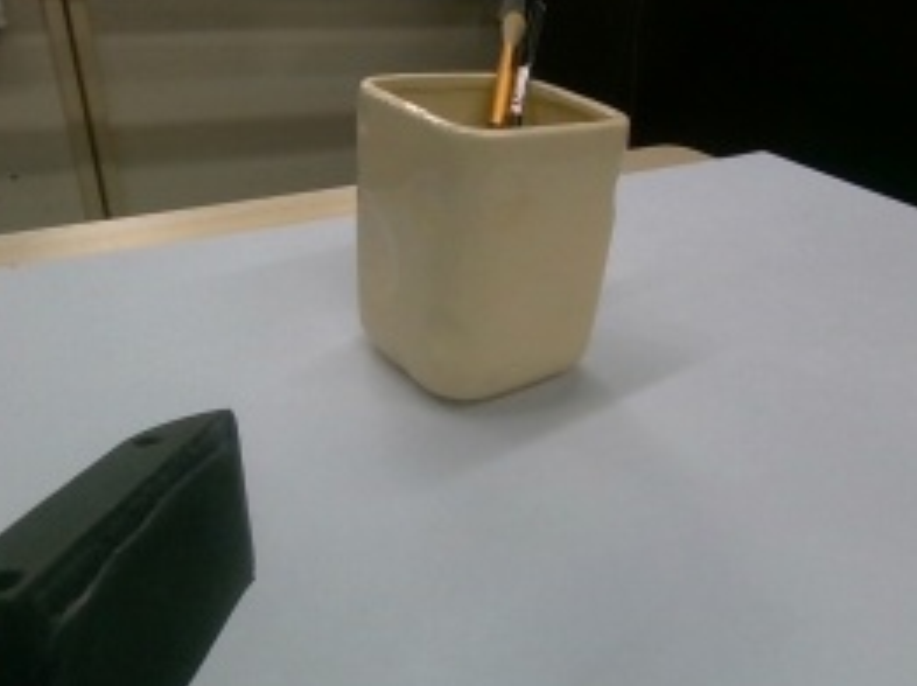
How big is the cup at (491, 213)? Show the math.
Actual size: about 13.3 cm
Opposite edges: (491, 85), (491, 397)
Size in pixels = 397 - 85 = 312 px
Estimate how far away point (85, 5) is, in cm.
118.8
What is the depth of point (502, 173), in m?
0.25
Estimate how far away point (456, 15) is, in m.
1.64
